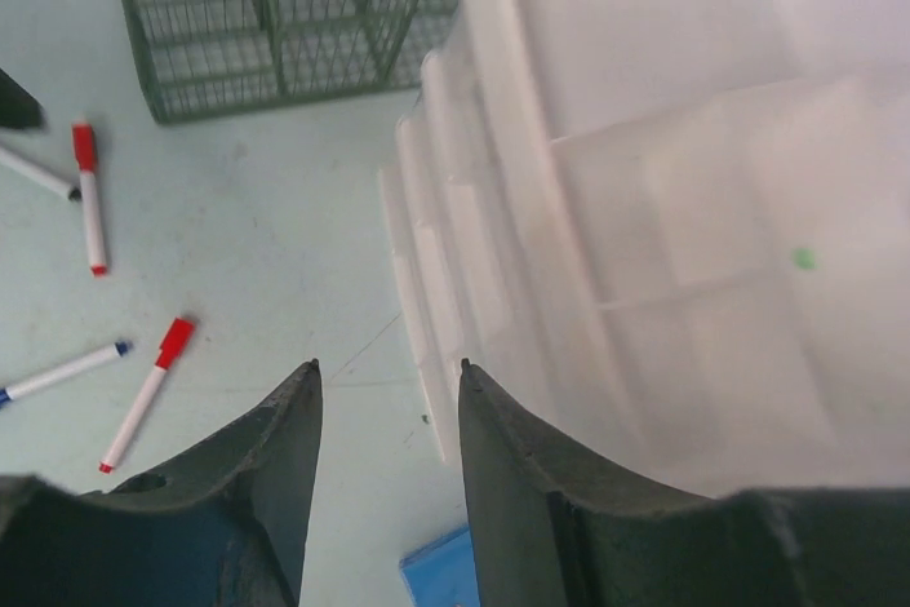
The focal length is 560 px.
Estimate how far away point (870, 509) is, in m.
0.033
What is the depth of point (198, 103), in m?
0.407
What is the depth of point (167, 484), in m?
0.072
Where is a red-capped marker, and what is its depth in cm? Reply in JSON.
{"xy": [180, 332], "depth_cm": 36.5}
